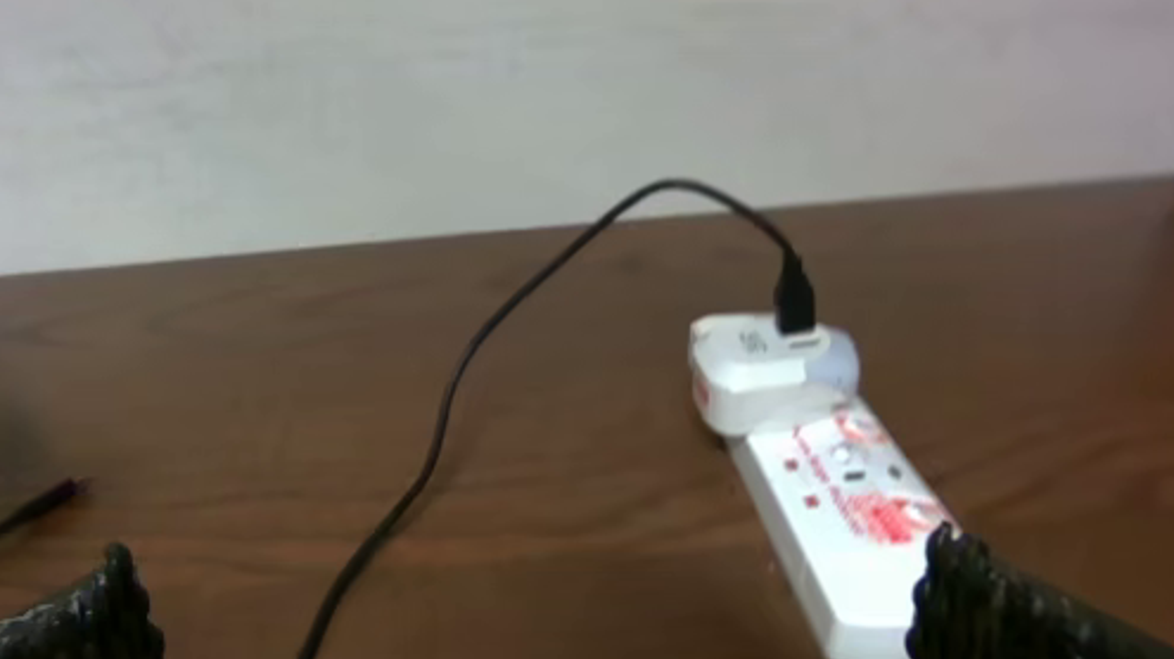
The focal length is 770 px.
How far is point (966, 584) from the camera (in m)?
0.083
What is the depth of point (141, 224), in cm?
60.2
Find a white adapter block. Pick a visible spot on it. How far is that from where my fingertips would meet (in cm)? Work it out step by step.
Where the fingertips would meet: pixel (517, 632), depth ≈ 9.5 cm
White adapter block: pixel (850, 510), depth ≈ 29.5 cm
Ahead = object depth − fingertip depth = 29.5 − 9.5 = 20.0 cm
Right of the fingertips ≈ 12.7 cm
Down from the fingertips ≈ 2.7 cm
Total distance = √(ahead² + right² + down²) = √(20.0² + 12.7² + 2.7²) = 23.8 cm
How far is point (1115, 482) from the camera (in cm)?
33.1
